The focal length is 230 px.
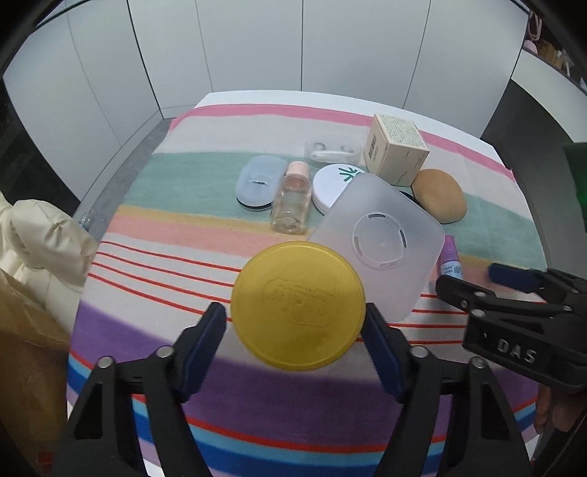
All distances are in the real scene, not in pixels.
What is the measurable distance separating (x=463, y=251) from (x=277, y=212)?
174 millimetres

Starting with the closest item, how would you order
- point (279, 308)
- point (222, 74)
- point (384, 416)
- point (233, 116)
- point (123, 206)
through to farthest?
point (279, 308)
point (384, 416)
point (123, 206)
point (233, 116)
point (222, 74)

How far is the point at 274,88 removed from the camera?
855 mm

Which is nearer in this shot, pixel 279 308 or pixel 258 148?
pixel 279 308

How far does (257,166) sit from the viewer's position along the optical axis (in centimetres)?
19.0

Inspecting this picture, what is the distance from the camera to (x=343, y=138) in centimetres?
22.6

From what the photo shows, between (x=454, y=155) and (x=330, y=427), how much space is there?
33.5cm

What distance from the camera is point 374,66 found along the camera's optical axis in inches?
25.21

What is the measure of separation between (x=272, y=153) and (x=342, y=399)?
22.2 cm

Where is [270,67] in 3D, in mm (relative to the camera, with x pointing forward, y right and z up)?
(753, -95, 797)

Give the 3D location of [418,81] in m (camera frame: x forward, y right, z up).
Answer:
(0.624, 0.522, 0.688)

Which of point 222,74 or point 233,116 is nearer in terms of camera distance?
point 233,116

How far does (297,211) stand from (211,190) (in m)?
0.085

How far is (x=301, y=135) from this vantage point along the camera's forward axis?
9.07 inches

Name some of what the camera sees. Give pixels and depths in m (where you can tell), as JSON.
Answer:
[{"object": "pink cap", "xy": [298, 168], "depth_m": 0.178}, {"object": "cream bag", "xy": [40, 242]}, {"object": "grey case", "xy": [259, 182], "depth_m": 0.182}, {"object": "frosted plastic box", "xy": [380, 242], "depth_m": 0.131}, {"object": "yellow lid", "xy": [298, 306], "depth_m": 0.088}]

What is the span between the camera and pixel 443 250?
0.156m

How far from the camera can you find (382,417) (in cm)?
11.0

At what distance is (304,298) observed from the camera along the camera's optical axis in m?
0.090
